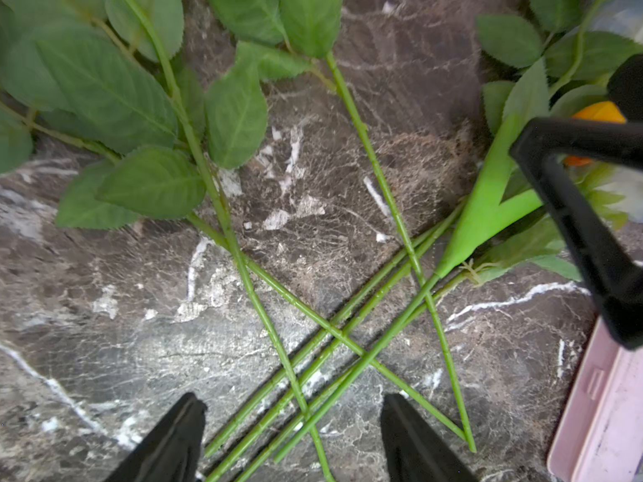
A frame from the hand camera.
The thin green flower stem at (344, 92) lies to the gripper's right.
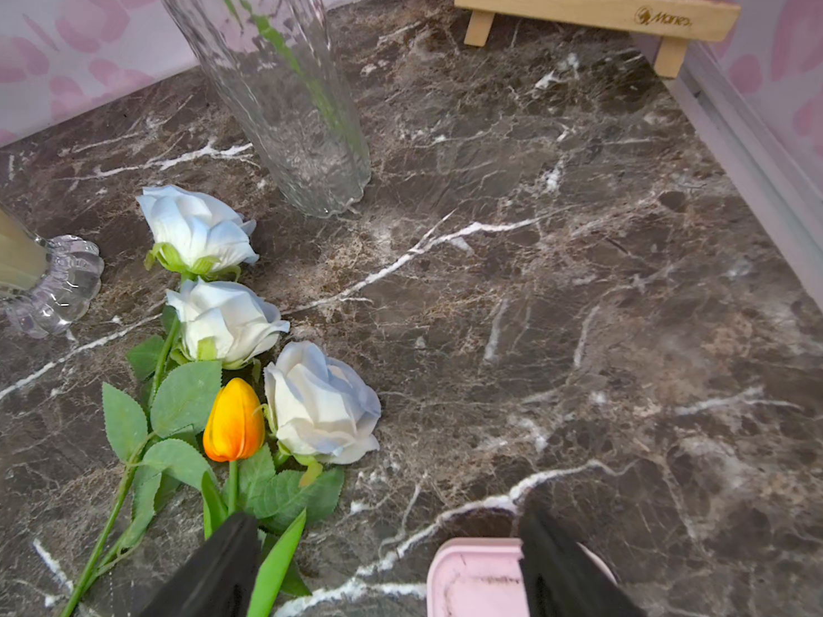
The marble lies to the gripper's right.
